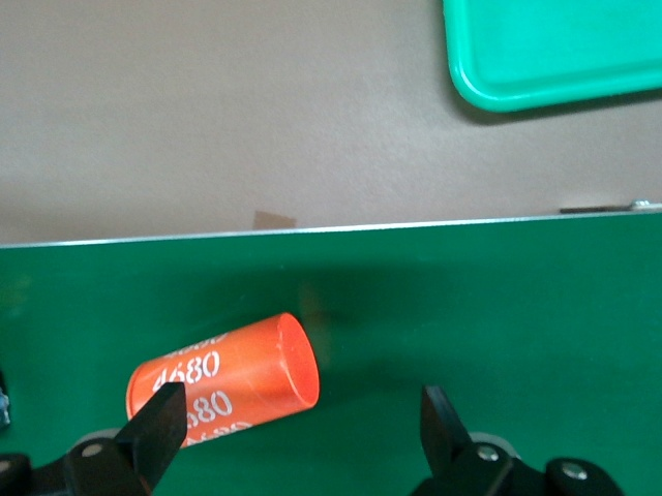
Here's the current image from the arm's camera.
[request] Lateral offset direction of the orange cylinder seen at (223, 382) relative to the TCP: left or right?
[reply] Left
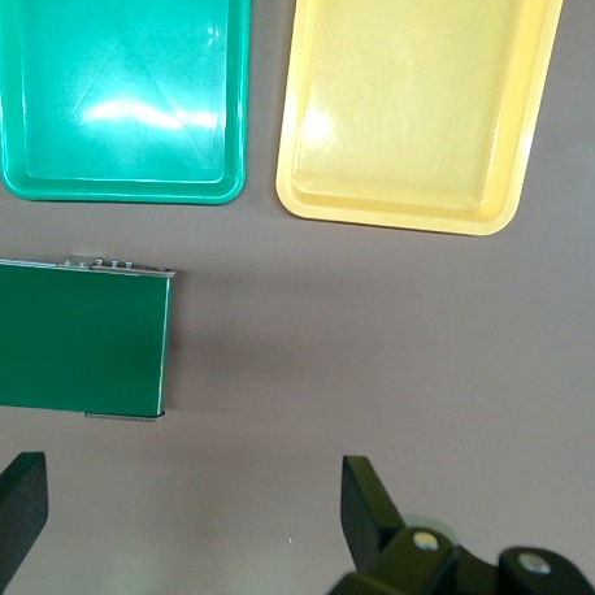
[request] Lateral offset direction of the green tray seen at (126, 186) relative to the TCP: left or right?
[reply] Left
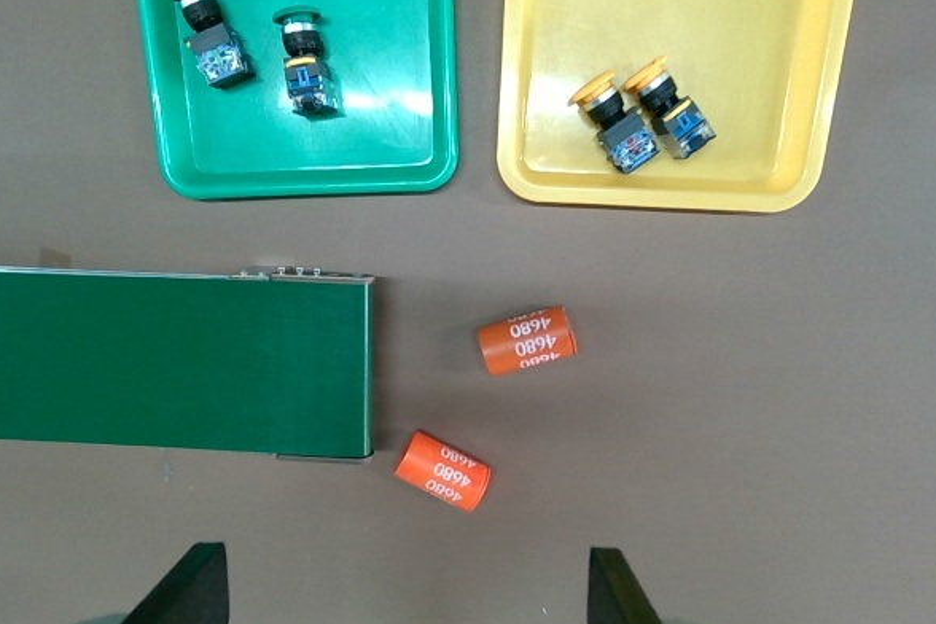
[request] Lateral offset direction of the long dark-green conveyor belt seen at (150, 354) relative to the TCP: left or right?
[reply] Left
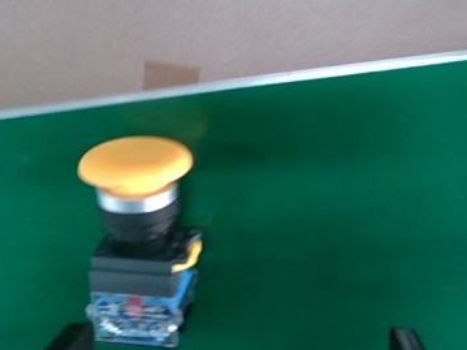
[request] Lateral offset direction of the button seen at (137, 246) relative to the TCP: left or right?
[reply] Left
